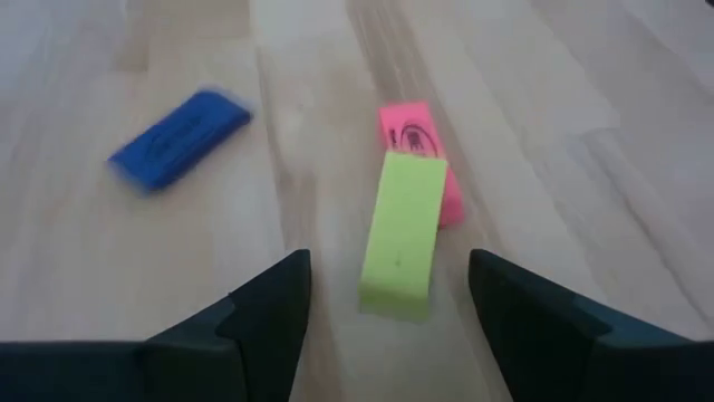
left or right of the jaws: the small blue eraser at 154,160 Looks like left.
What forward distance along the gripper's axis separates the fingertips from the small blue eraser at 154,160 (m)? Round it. 0.03 meters.
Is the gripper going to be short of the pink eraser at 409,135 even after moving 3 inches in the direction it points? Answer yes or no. no
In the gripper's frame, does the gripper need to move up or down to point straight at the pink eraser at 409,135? It's up in the gripper's frame.
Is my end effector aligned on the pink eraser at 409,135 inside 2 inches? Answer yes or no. yes
